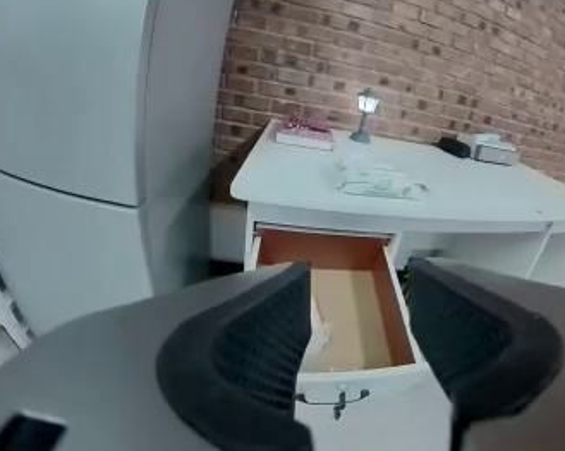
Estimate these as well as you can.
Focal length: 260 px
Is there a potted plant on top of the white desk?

No, there is not.

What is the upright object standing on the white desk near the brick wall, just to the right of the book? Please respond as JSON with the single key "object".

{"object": "lamp"}

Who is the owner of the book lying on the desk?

The photo cannot show this.

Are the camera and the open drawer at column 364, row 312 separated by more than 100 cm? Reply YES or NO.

NO.

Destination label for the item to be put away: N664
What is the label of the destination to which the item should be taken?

The destination label is N664.

